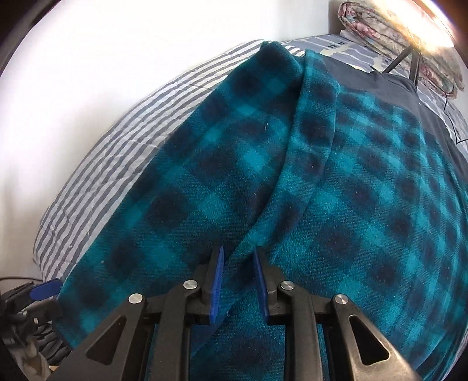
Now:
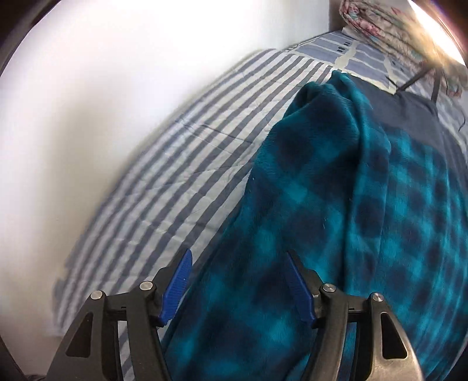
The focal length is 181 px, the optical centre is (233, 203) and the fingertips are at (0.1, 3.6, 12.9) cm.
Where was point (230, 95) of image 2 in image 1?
[217, 67]
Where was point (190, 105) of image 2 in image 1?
[184, 73]
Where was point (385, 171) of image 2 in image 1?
[331, 100]
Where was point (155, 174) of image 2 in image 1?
[148, 113]
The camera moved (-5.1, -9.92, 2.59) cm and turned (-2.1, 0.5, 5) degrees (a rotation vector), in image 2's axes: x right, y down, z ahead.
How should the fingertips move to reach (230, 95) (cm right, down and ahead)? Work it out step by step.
Same point in image 1: (217, 67)
Lens distortion: too large to triangulate
Depth by eye ≈ 22.7 cm
Right of the camera ≈ -0.5 cm
Down from the camera ≈ -15.6 cm
From the fingertips = (right, down, depth) - fingertips = (-0.5, -15.6, 22.7) - (0.1, 3.6, 12.9) = (-0.6, -19.2, 9.8) cm
Would closing now pinch that exact spot? no
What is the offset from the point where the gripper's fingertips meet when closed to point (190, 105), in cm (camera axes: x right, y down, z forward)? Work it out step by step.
Same point in image 1: (184, 73)
Lens distortion: too large to triangulate
Depth by eye ≈ 22.7 cm
Right of the camera ≈ -6.2 cm
Down from the camera ≈ -14.0 cm
From the fingertips = (right, down, depth) - fingertips = (-6.2, -14.0, 22.7) - (0.1, 3.6, 12.9) = (-6.3, -17.6, 9.8) cm
Would closing now pinch that exact spot? no
